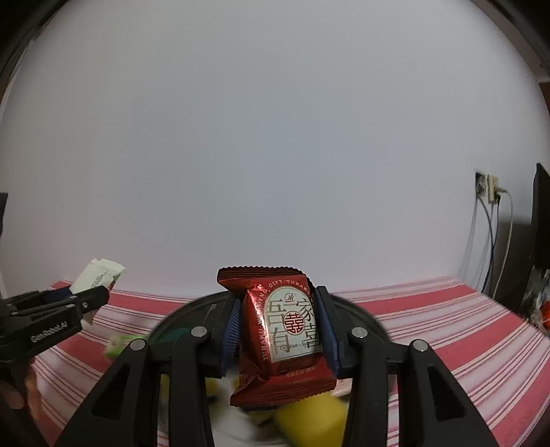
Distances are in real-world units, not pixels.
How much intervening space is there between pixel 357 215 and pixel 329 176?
0.303ft

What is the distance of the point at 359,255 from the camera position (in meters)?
0.409

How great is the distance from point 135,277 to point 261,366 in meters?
0.461

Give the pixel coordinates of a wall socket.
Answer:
(488, 189)

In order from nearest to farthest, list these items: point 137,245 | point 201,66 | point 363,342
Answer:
point 363,342
point 201,66
point 137,245

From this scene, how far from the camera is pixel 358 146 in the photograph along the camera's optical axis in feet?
1.133

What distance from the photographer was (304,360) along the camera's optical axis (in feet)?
0.298

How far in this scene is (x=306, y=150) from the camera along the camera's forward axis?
1.117ft

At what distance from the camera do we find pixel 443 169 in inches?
14.41

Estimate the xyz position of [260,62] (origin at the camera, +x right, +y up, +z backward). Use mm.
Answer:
(-28, 311, -288)

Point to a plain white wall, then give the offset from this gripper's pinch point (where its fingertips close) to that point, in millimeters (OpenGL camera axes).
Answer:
[275, 138], offset (-2, 200, -200)

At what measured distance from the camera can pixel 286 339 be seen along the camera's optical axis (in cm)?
9.3

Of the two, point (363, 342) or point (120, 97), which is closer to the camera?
point (363, 342)

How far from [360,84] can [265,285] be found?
405 mm

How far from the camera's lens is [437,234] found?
41.4cm

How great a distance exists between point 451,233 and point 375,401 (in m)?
0.572

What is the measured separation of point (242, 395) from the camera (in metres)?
0.082

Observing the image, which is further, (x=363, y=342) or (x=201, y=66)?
(x=201, y=66)

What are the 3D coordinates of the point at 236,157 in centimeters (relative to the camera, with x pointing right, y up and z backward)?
(-6.7, 13.2, -34.0)
